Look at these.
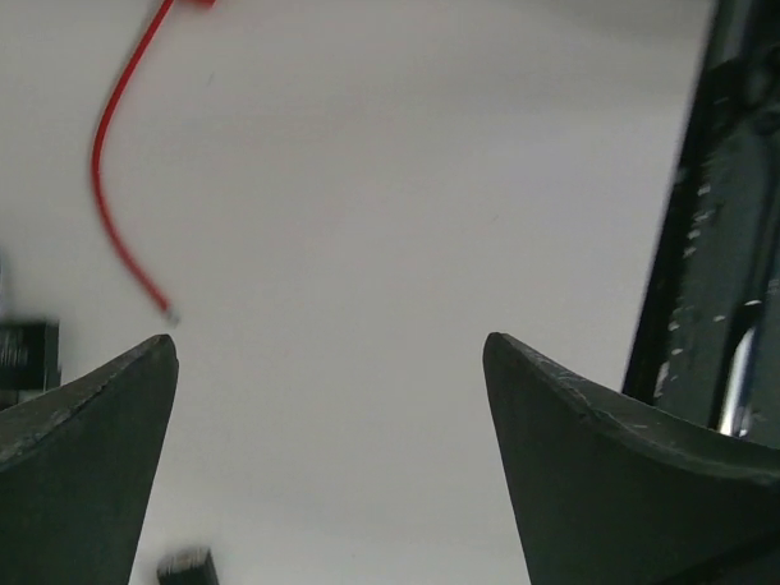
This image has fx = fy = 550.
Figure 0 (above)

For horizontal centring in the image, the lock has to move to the right.
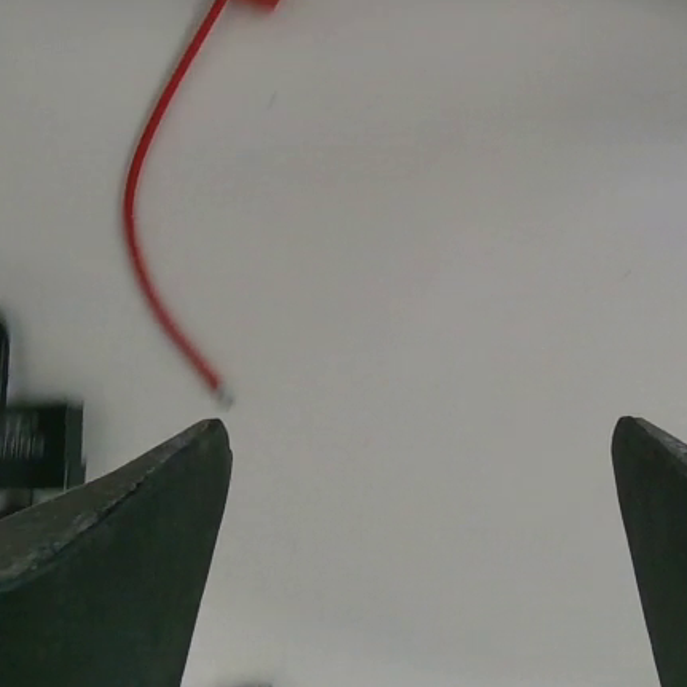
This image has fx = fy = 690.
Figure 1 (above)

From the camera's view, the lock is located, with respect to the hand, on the left.
